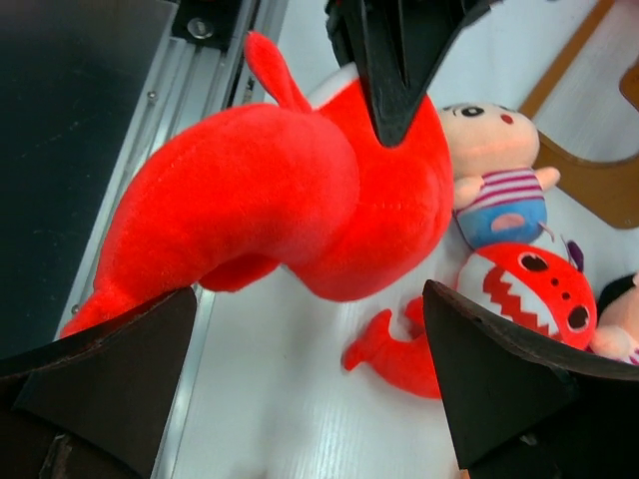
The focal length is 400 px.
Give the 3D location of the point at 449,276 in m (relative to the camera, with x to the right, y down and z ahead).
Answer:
(0.137, 0.037, 0.420)

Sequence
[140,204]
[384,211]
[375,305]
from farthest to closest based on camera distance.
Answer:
1. [375,305]
2. [384,211]
3. [140,204]

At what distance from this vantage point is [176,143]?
0.454 feet

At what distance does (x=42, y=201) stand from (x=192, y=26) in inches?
10.30

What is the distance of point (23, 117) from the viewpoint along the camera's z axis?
16.05 inches

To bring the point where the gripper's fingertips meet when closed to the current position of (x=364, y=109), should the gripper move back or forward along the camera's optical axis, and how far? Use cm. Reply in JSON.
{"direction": "forward", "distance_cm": 6.2}

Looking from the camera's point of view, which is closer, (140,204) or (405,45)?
(140,204)

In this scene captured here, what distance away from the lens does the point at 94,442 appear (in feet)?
0.275

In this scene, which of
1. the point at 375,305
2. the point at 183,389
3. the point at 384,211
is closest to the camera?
the point at 384,211

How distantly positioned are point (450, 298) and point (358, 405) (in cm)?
28.3

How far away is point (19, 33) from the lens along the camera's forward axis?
43.6cm

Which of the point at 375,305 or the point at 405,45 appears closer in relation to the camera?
the point at 405,45

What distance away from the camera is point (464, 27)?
0.707 ft

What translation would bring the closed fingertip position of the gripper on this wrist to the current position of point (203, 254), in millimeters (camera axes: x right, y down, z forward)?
(-37, -15, -10)

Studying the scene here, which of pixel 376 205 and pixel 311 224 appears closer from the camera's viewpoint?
pixel 311 224

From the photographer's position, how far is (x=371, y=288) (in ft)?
0.690

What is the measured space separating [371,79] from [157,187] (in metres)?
0.129

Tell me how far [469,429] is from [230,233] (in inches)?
3.83

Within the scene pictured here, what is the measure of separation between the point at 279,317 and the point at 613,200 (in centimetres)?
39.1

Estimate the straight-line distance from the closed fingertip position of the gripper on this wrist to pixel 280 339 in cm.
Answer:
24.3

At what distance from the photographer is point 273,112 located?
15.7 centimetres

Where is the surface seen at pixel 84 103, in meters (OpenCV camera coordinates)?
(-0.257, -0.151, 0.422)

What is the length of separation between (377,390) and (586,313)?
7.53 inches

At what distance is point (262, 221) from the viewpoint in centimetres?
14.9

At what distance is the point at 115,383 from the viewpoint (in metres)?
0.092

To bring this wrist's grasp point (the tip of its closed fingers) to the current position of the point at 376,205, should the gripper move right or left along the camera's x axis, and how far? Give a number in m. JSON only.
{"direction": "right", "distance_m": 0.032}

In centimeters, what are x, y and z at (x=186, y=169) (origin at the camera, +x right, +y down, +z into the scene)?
(-4.6, -2.5, 13.5)
